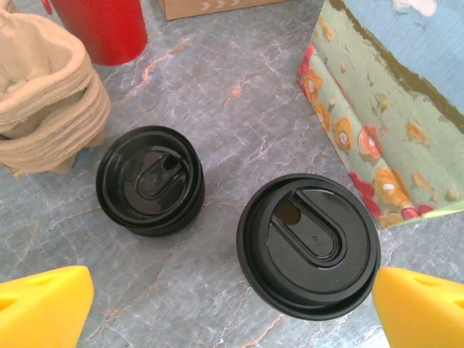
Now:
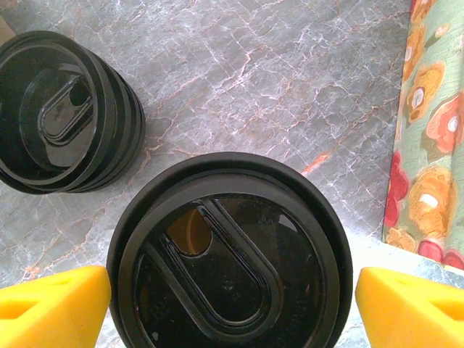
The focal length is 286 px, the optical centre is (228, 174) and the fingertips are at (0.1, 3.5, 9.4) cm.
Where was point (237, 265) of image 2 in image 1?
[317, 226]
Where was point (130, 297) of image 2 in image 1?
[267, 249]
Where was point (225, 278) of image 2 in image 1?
[313, 234]
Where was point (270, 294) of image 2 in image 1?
[339, 238]
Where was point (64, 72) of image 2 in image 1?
[154, 151]
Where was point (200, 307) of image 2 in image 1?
[303, 251]
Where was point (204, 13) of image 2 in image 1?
[230, 115]
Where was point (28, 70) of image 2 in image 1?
[130, 151]
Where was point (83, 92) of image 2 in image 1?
[173, 161]
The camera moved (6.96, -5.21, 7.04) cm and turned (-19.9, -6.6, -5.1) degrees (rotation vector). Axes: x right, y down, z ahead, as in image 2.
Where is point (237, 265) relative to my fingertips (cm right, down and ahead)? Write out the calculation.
In image 1: (317, 226)
Lens distortion: small
Corrected for the turn = (317, 226) rotated by (19.9, 6.6, 5.1) degrees = (353, 135)
Disparity in y = 135 − 265 = -130 px
Pixels from centre = 135 − 174 = -39 px
Depth = (focal length × move down − pixels from centre × move ahead) / disparity = (286 × (-5.21) − (-39) × 7.04) / (-130) = (-1490.06 − (-274.56)) / (-130) = -1215.5 / (-130) = 9.3 cm
Right of the camera = (x − centre x) × depth / focal length = (237 − 228) × 9.3 / 286 = 0.3 cm
Down from the camera = (y − centre y) × depth / focal length = (265 − 174) × 9.3 / 286 = 3.0 cm
From the fingertips = (right, down, depth) − fingertips = (0.3, 3.0, 9.3) − (0.1, 3.5, 9.4) = (0.2, -0.5, -0.1) cm
Would closing now pinch that exact spot? yes
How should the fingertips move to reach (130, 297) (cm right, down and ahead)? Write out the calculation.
In image 1: (267, 249)
Lens distortion: small
Corrected for the turn = (267, 249) rotated by (19.9, 6.6, 5.1) degrees = (297, 153)
Disparity in x = 297 − 130 = 167 px
Pixels from centre = 297 − 228 = 69 px
Depth = (focal length × move right − pixels from centre × move ahead) / disparity = (286 × 6.96 − 69 × 7.04) / 167 = (1990.56 − 485.76) / 167 = 1504.8 / 167 = 9.0 cm
Right of the camera = (x − centre x) × depth / focal length = (130 − 228) × 9.0 / 286 = -3.1 cm
Down from the camera = (y − centre y) × depth / focal length = (297 − 174) × 9.0 / 286 = 3.9 cm
From the fingertips = (right, down, depth) − fingertips = (-3.1, 3.9, 9.0) − (0.1, 3.5, 9.4) = (-3.2, 0.4, -0.4) cm
Would closing now pinch that exact spot? maybe
